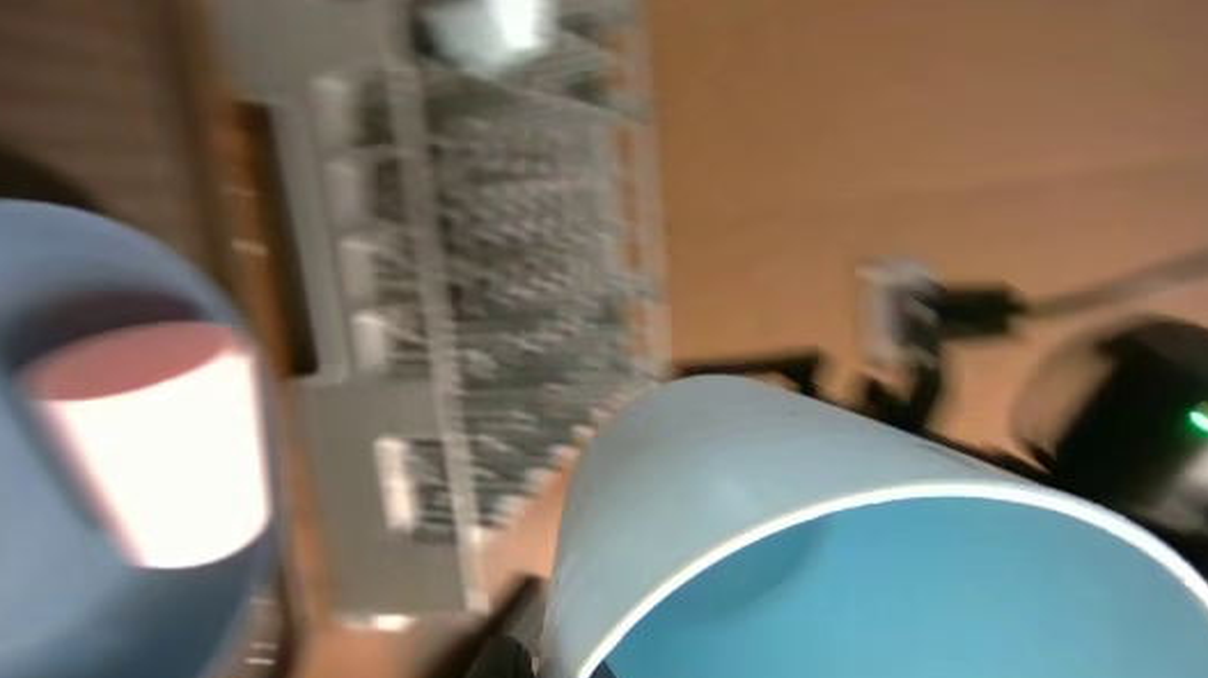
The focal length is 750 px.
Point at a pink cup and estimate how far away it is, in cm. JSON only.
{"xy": [145, 395], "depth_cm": 25.8}
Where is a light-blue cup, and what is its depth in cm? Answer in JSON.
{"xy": [908, 647], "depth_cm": 13.2}
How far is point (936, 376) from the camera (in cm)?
29.5
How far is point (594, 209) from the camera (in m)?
0.820
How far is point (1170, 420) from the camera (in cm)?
25.5
